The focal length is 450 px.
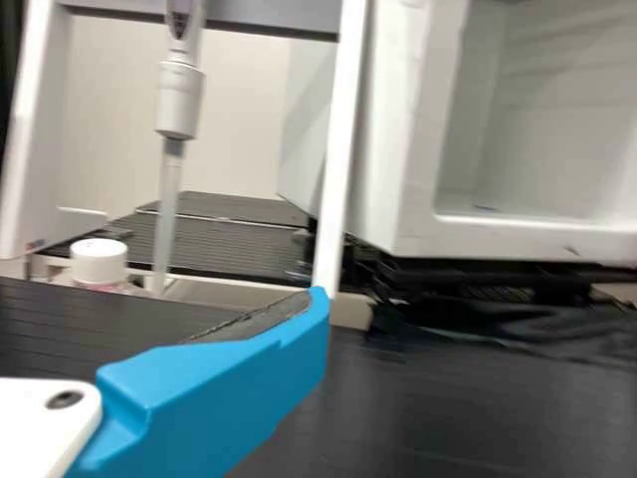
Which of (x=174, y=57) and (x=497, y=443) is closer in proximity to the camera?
(x=497, y=443)

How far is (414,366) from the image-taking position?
0.293 metres

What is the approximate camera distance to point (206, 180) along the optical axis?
1067 mm

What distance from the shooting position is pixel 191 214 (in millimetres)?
675

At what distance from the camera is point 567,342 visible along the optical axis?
40.0 centimetres

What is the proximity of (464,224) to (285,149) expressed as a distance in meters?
0.314

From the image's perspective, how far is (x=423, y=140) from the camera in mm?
348

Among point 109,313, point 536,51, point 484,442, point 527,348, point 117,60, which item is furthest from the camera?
point 117,60

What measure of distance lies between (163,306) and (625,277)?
44.2 centimetres

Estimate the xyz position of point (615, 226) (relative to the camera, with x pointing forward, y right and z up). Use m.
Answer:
(0.461, 0.304, 0.013)

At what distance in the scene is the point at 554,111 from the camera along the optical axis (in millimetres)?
574

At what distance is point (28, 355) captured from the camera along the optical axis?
9.58 inches

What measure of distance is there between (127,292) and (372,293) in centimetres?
21.3

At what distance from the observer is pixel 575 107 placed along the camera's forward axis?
0.546 meters

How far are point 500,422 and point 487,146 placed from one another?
0.524 m

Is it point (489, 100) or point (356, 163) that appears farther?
point (489, 100)

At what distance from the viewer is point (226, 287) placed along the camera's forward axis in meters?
0.404

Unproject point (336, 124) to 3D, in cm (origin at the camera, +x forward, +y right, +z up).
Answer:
(36.8, 1.5, 9.3)

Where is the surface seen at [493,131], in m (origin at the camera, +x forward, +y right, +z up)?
(0.672, 0.260, 0.159)

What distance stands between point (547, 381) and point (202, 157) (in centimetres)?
91.6

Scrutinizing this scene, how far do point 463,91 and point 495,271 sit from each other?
34.4 cm

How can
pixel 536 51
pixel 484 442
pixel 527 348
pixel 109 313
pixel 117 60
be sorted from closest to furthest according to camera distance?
pixel 484 442, pixel 109 313, pixel 527 348, pixel 536 51, pixel 117 60

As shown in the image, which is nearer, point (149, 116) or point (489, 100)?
point (489, 100)
